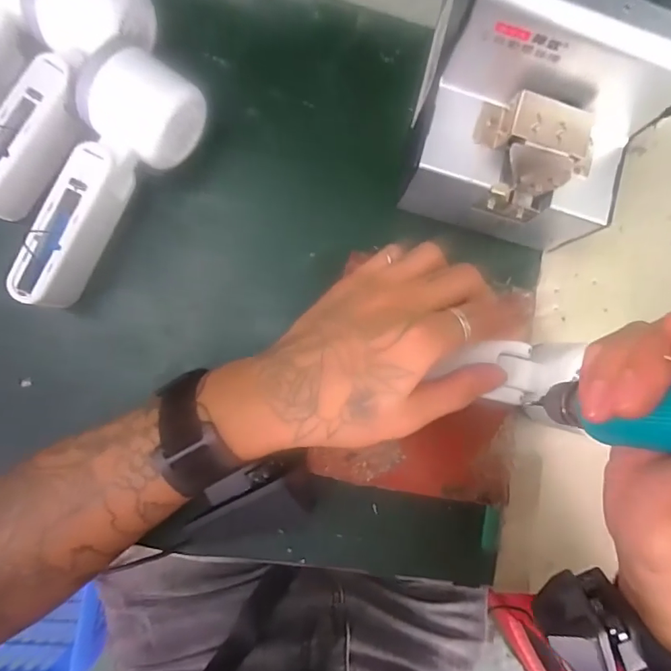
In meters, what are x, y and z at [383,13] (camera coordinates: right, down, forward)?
(0.038, -0.240, 0.346)

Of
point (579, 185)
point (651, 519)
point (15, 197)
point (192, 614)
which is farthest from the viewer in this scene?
point (192, 614)

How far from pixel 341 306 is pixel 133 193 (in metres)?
0.174

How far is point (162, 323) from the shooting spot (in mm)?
334

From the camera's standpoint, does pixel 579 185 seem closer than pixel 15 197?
Yes

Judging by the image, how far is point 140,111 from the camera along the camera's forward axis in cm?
29.1

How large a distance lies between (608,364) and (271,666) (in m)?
0.392

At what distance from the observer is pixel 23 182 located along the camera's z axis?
0.307 m

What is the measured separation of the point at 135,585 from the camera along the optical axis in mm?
399

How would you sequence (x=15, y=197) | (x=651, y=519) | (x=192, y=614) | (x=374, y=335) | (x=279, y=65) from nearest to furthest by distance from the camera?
1. (x=651, y=519)
2. (x=374, y=335)
3. (x=15, y=197)
4. (x=279, y=65)
5. (x=192, y=614)

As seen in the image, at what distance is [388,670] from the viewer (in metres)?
0.413

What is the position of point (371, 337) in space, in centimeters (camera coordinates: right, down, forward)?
(1.9, 0.1, 23.2)

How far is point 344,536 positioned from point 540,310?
0.221 meters

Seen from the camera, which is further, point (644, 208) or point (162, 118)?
point (644, 208)

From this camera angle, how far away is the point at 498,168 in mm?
269

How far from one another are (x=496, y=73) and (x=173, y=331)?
0.263 metres

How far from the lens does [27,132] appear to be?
0.962ft

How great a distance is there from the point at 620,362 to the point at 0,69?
1.274 ft

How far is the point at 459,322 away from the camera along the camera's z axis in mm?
237

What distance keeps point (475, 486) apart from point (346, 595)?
0.233 meters

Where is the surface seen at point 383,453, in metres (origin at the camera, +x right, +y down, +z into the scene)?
(0.032, 0.075, 0.293)

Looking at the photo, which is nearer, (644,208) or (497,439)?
(497,439)

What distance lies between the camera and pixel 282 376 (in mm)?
244
